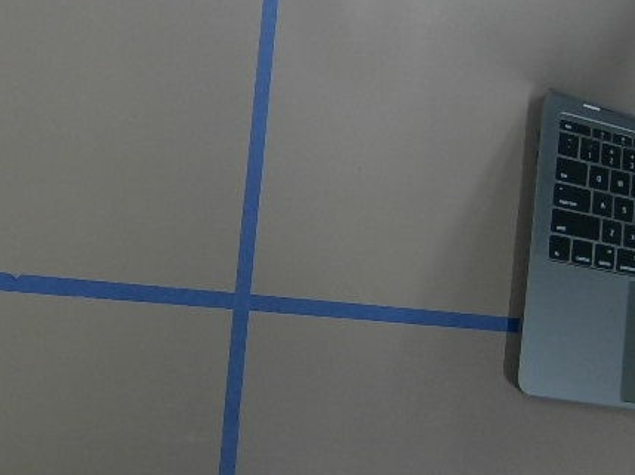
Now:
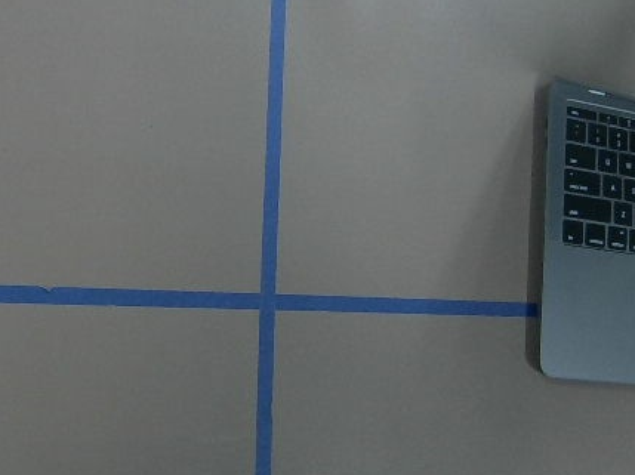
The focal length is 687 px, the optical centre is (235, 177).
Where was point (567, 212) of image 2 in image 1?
[555, 227]
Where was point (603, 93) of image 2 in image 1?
[598, 109]
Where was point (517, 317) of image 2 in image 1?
[497, 331]
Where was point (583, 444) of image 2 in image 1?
[558, 465]
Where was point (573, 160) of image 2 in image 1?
[564, 175]
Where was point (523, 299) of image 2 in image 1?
[504, 314]
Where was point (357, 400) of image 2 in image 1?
[328, 407]
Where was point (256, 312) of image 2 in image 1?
[229, 312]
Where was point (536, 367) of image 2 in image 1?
[514, 384]
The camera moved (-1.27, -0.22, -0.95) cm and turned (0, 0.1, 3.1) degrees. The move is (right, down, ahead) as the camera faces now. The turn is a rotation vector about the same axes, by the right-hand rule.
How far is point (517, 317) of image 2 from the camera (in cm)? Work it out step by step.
In image 1: (497, 331)
Lens distortion: small
With the camera's turn undone = (497, 331) rotated by (0, -0.1, -3.1) degrees = (504, 317)
Disparity in x = 504 - 517 = -13 px
Pixels from centre = 504 - 235 = 269 px
Depth = (focal length × move right - pixels from centre × move ahead) / disparity = (687 × (-1.27) - 269 × (-0.95)) / (-13) = (-872.49 - (-255.55)) / (-13) = -616.94 / (-13) = 47.5 cm
